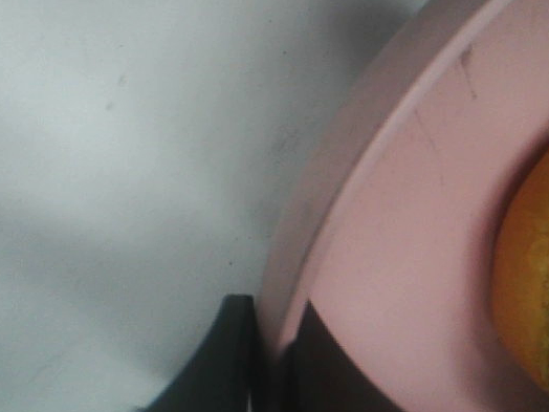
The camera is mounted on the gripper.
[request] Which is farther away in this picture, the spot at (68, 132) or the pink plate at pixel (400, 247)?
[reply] It's the spot at (68, 132).
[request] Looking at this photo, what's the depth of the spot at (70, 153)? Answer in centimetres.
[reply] Around 18.0 centimetres.
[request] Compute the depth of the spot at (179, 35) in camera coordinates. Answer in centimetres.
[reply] 18.4 centimetres or so.
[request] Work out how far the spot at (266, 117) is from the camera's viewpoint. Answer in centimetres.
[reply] The spot at (266, 117) sits about 21.9 centimetres away.
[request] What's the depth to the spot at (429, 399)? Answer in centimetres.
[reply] 14.9 centimetres or so.
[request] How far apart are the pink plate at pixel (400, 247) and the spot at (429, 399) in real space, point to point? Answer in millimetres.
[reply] About 50 millimetres.
